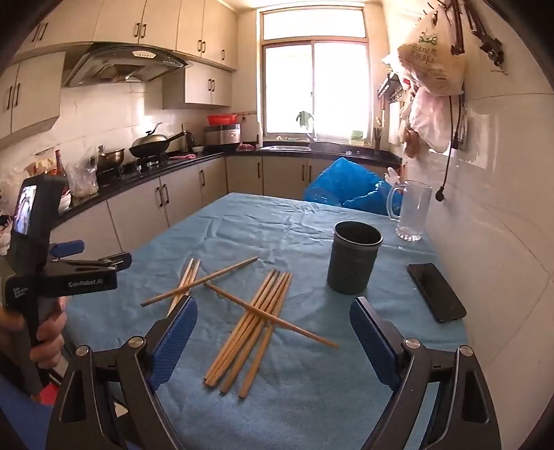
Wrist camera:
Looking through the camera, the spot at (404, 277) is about 36.2 cm away.
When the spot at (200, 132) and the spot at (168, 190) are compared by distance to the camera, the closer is the spot at (168, 190).
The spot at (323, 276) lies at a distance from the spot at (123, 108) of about 180.6 cm.
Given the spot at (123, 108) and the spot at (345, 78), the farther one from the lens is the spot at (345, 78).
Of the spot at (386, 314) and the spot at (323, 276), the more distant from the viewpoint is the spot at (323, 276).
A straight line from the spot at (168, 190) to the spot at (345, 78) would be 191.2 cm long.
